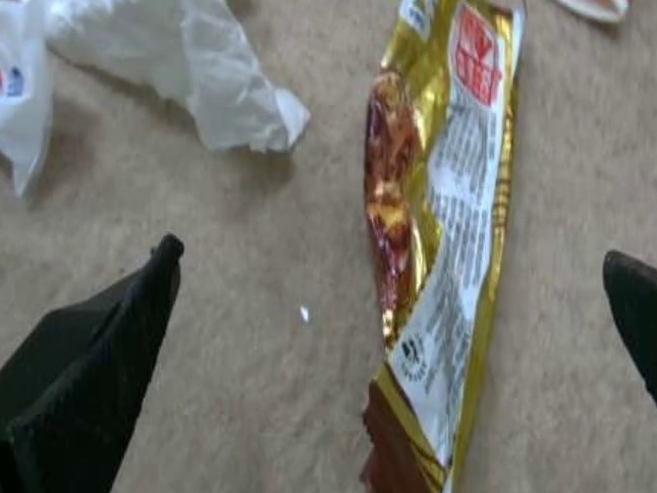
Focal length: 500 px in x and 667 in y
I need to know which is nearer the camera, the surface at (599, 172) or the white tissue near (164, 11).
The white tissue near (164, 11).

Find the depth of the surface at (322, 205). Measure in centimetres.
21.3 cm.

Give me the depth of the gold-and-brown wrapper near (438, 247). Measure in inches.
7.5 in.

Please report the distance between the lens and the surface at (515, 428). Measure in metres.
0.180 m.

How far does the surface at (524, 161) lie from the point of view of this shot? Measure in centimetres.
23.0 cm.

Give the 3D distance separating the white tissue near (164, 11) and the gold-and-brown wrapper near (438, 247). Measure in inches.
4.8 in.

